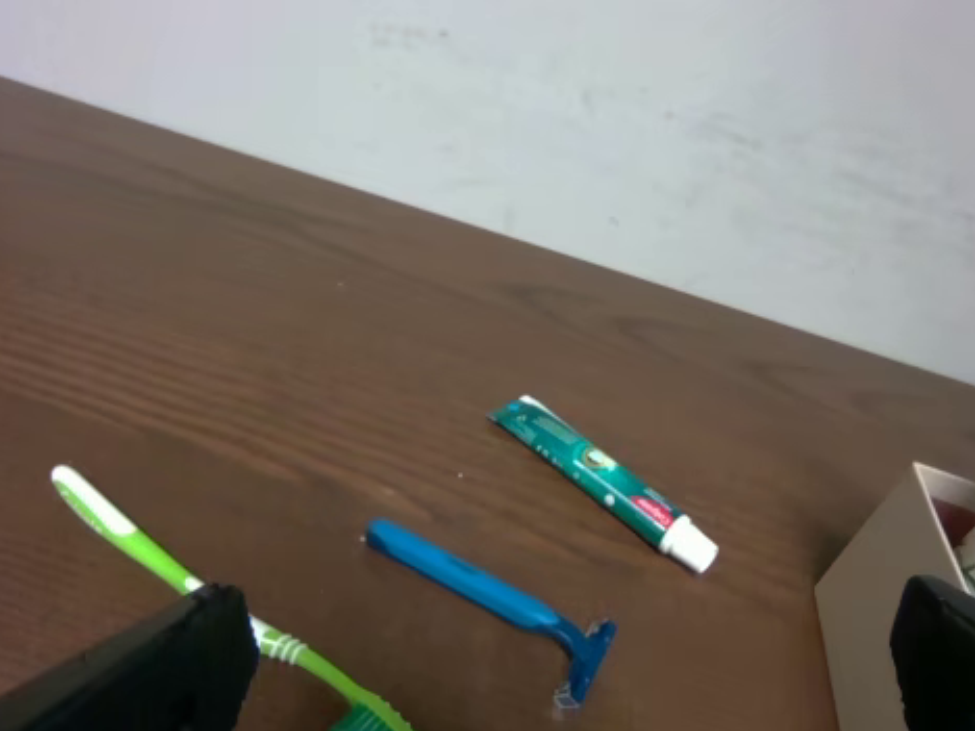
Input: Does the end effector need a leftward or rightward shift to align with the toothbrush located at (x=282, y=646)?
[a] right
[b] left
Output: [b]
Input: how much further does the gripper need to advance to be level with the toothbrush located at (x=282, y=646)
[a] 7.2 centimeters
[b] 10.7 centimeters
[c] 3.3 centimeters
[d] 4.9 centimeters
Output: [b]
